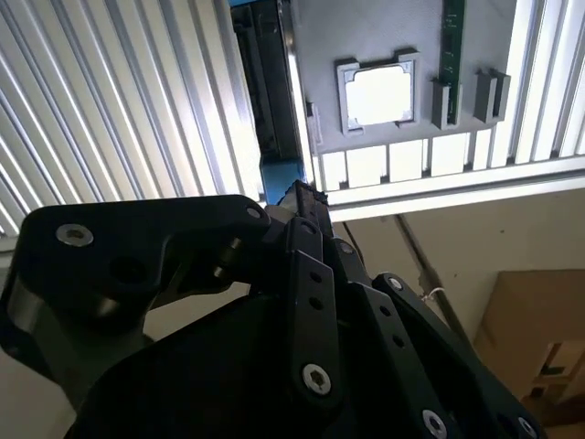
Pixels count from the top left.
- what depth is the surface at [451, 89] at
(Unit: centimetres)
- 28.5 cm
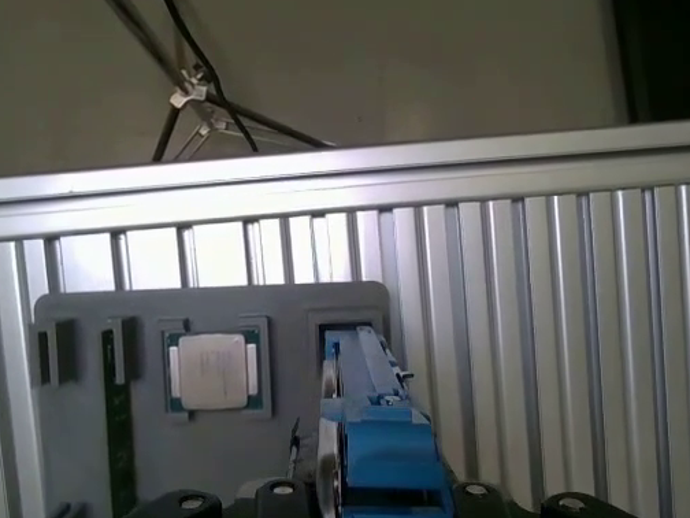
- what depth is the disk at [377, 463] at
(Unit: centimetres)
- 11.3 cm
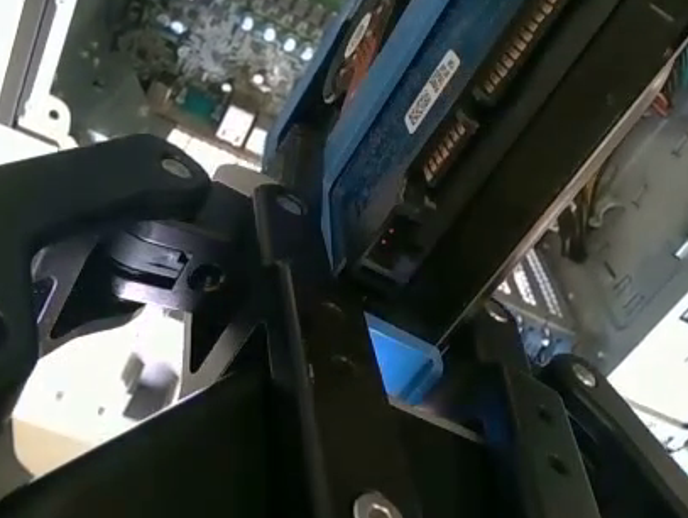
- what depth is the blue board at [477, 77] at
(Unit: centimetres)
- 10.2 cm
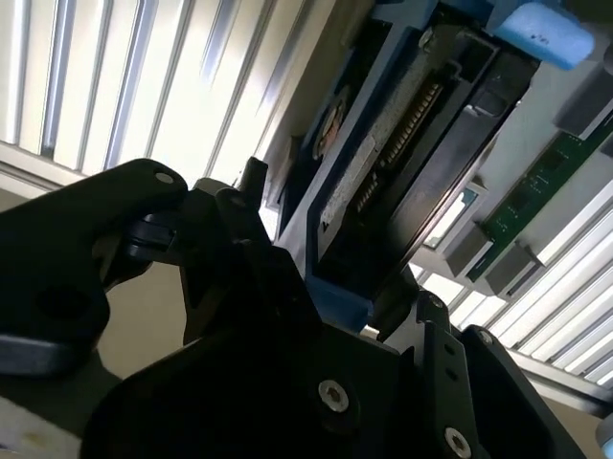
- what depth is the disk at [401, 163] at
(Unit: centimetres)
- 8.7 cm
